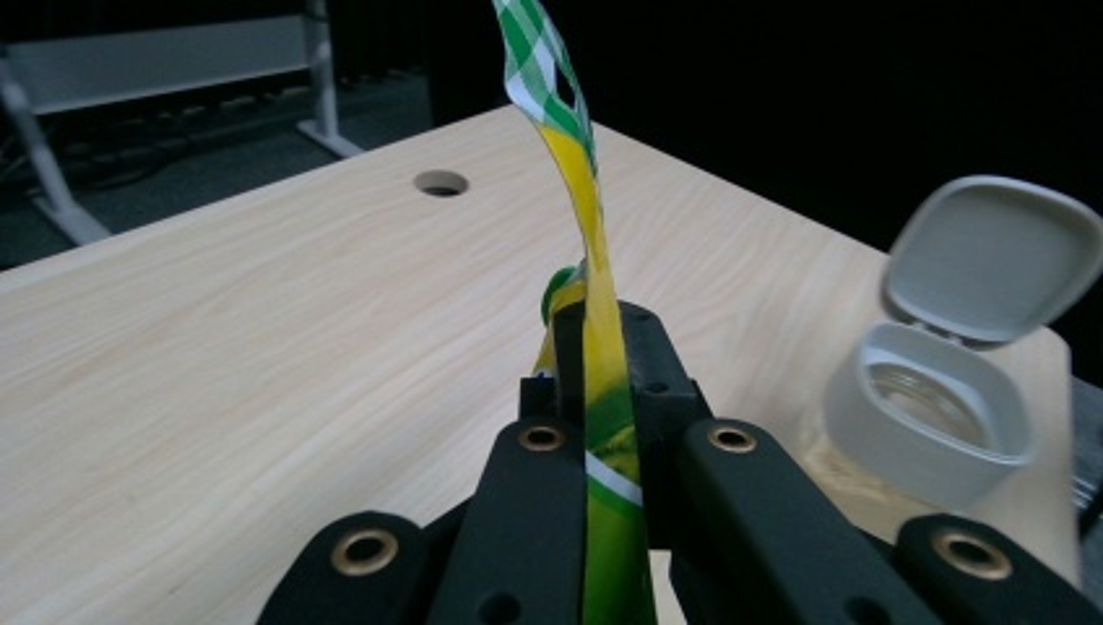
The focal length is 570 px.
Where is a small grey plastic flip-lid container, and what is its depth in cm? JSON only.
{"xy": [997, 251], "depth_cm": 26.3}
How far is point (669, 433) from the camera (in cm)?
8.1
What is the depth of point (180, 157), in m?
1.737
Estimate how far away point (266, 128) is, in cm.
196.3
